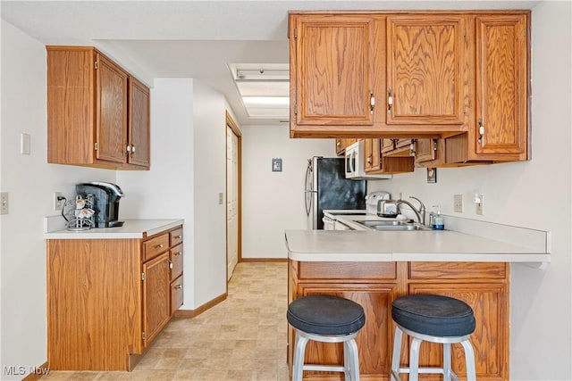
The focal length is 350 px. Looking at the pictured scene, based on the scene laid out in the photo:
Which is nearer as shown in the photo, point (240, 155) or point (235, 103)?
point (235, 103)

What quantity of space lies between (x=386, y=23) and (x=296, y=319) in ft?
4.90

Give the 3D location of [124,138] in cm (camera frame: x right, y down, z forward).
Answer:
(-122, -39, 267)

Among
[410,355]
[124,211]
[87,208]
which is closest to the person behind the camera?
[410,355]

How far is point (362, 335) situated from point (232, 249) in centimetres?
332

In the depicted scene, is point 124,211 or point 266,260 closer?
point 124,211

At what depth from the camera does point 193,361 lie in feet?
7.72

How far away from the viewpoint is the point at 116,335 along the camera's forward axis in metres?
2.22

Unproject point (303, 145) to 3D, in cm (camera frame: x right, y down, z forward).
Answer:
(27, -69, 545)

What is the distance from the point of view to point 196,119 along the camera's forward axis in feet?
10.6

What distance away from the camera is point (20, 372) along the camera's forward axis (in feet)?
6.44

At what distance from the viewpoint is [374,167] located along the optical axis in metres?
3.39

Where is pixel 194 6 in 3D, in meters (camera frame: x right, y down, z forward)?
(-0.44, -0.88, 1.68)

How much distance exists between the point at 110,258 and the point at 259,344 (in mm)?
1214

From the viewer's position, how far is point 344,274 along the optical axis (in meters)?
1.79

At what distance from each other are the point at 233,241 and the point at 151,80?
260 centimetres

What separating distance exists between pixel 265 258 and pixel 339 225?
2158 millimetres

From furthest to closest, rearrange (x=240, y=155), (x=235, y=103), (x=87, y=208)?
(x=240, y=155) → (x=235, y=103) → (x=87, y=208)

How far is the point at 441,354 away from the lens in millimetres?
1846

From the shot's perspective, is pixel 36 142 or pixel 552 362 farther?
pixel 36 142

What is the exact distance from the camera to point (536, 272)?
5.64 feet

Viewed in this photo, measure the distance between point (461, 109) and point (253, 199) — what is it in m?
3.98

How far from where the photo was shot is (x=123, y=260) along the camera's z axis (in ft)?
7.30
